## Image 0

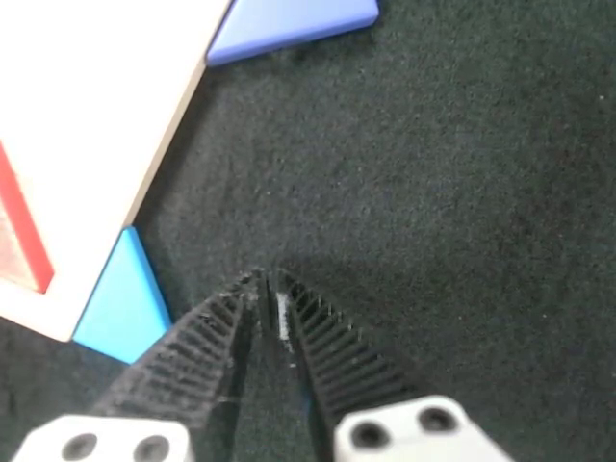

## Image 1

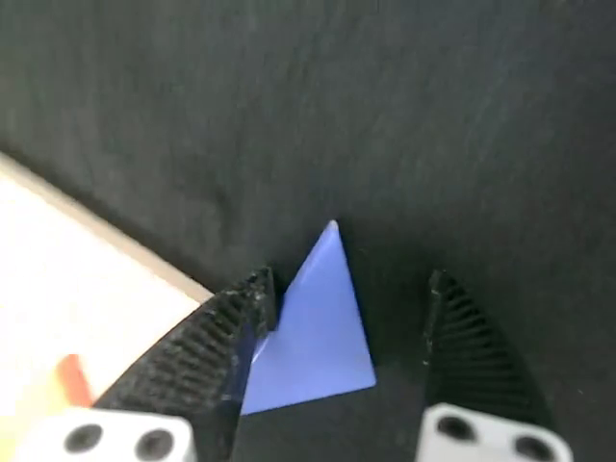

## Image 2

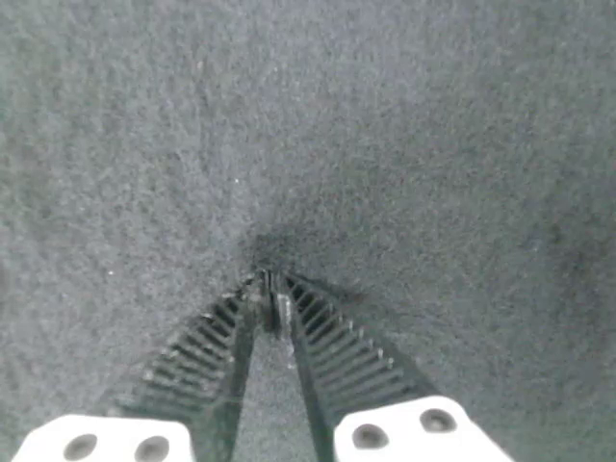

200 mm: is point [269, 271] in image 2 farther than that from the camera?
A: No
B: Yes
A
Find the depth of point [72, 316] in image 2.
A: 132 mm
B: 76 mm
A
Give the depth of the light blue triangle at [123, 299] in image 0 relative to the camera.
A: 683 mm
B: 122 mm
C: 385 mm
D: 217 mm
B
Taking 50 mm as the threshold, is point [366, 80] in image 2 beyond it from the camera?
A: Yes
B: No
A
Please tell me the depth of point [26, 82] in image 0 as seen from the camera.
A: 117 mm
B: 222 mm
A
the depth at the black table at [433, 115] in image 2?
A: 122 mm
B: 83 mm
A
